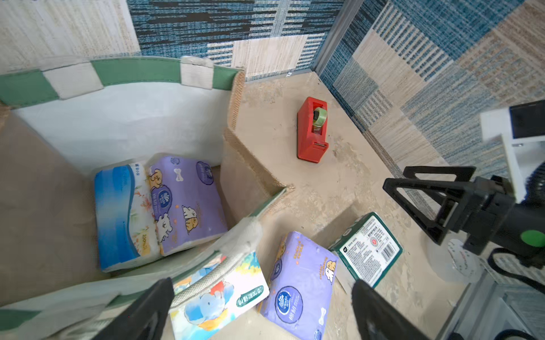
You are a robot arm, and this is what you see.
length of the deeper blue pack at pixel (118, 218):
13.9 cm
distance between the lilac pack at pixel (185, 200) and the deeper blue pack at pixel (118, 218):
9.0 cm
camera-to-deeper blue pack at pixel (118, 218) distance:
26.4 cm
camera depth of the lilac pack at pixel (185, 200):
28.5 cm
